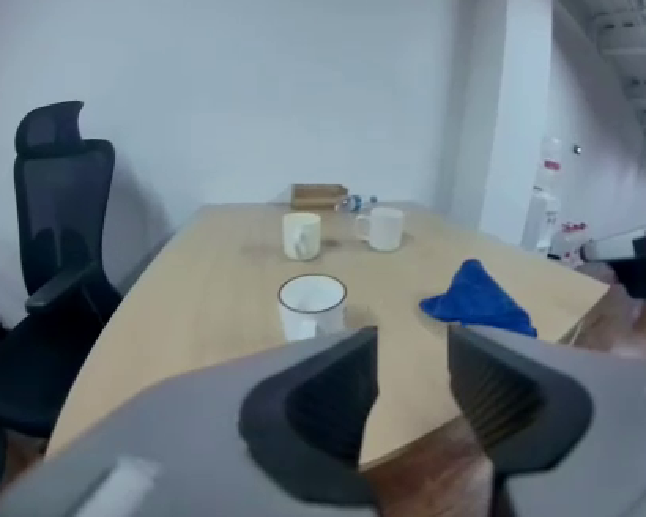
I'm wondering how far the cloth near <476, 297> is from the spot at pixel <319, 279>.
About 24.8 centimeters.
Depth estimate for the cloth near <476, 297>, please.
About 32.8 centimeters.
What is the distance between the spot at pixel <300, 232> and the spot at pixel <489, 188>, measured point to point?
About 104.0 centimeters.
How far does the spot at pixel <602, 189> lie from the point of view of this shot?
About 169.8 centimeters.
